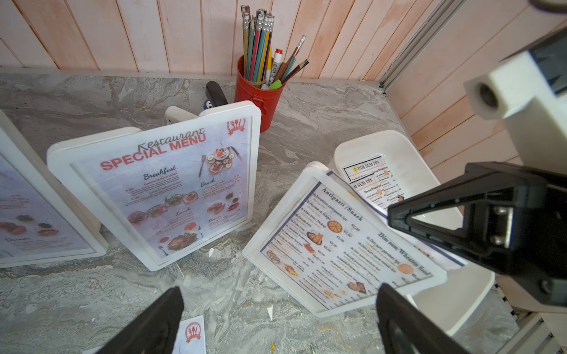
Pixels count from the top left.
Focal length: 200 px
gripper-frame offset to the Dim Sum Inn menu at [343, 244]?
0.071 m to the right, 0.067 m down, 0.100 m forward

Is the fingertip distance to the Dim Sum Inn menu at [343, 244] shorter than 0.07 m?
no

